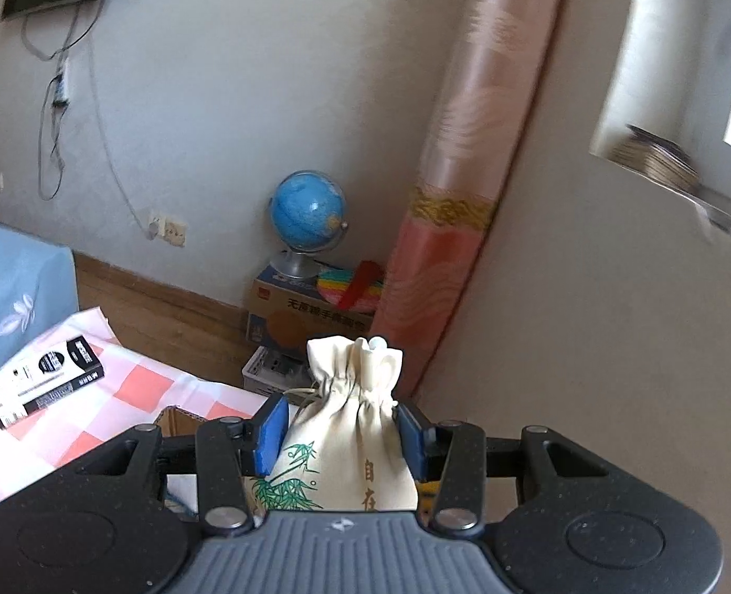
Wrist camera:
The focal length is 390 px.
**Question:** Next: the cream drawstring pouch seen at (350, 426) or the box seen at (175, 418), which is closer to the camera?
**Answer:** The cream drawstring pouch, I think.

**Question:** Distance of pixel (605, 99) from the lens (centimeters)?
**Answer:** 32.9 centimeters.

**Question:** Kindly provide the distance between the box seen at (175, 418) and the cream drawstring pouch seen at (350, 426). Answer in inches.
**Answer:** Close to 9.5 inches.

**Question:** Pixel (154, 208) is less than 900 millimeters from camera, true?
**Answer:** no

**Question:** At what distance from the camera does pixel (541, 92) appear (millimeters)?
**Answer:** 559 millimeters, roughly.

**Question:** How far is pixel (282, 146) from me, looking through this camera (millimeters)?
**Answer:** It's 1054 millimeters away.

